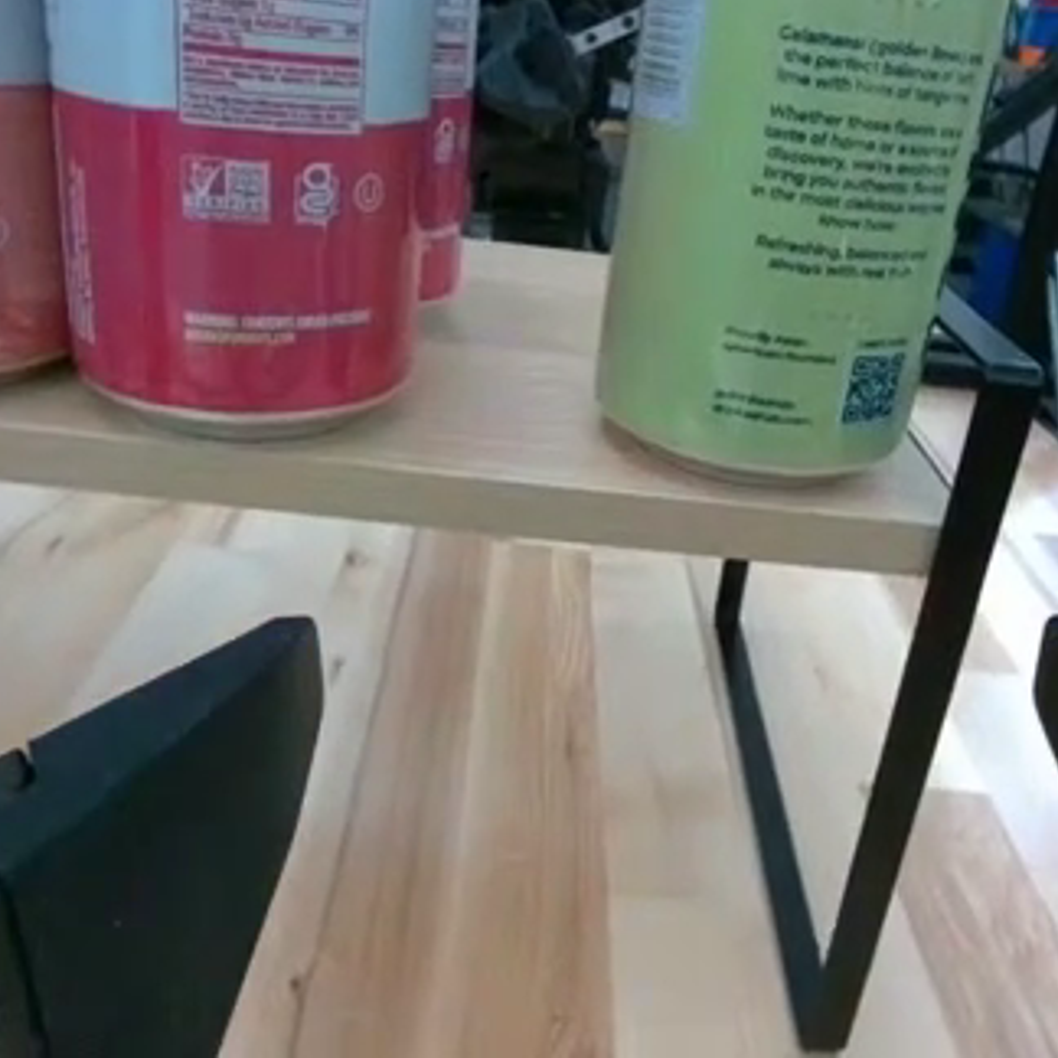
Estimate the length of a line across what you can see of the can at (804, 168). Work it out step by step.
Real size ≈ 6.2 cm
Opposite edges: (630, 143), (963, 191)
Apparent size = √((963 - 630)² + (191 - 143)²) = 336 px
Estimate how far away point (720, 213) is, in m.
0.190
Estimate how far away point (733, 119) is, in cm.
18.3
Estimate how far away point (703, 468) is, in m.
0.215
